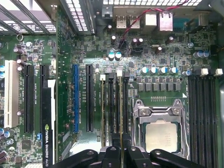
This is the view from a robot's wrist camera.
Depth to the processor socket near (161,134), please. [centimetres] ~18.6 centimeters
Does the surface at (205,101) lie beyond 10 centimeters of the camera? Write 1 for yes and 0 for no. 1
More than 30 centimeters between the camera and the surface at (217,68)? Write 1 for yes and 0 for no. 0
